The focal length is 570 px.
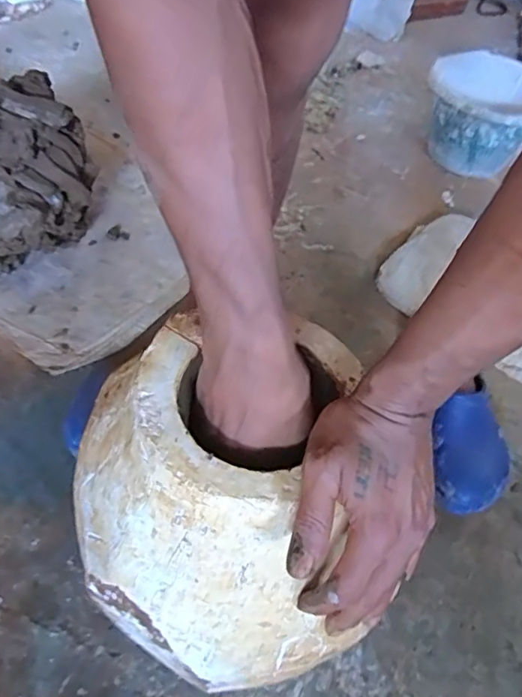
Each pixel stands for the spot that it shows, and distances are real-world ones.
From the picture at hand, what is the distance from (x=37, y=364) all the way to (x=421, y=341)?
620 mm

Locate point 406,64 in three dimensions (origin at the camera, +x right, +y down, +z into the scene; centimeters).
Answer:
(37.7, -73.7, 149.5)

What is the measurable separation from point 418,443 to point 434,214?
0.809 m

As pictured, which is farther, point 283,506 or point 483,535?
point 483,535

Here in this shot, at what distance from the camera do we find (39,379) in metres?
0.781

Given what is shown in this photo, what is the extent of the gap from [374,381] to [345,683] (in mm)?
407

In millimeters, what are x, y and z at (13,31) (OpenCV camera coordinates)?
(-579, -742, 1344)

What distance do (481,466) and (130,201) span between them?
72.0cm

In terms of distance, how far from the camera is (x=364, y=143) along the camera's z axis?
1.220 m

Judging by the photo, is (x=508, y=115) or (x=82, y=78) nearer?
(x=508, y=115)

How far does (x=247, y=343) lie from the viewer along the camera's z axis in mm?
345

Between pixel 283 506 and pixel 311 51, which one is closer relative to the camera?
pixel 283 506

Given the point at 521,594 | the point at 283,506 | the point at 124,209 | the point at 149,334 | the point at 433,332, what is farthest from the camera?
the point at 124,209

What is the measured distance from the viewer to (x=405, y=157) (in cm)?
120.5

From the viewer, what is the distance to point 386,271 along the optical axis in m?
0.944

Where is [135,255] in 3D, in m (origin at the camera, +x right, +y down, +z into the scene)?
(-0.209, -0.155, 0.954)

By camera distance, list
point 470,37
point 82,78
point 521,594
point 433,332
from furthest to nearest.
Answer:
point 470,37, point 82,78, point 521,594, point 433,332

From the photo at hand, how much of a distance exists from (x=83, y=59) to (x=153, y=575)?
129.1cm

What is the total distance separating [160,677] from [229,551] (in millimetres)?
306

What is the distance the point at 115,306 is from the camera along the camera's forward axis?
0.879 meters

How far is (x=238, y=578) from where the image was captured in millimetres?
373

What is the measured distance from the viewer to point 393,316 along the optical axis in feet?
2.997

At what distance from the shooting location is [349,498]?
33.9 centimetres
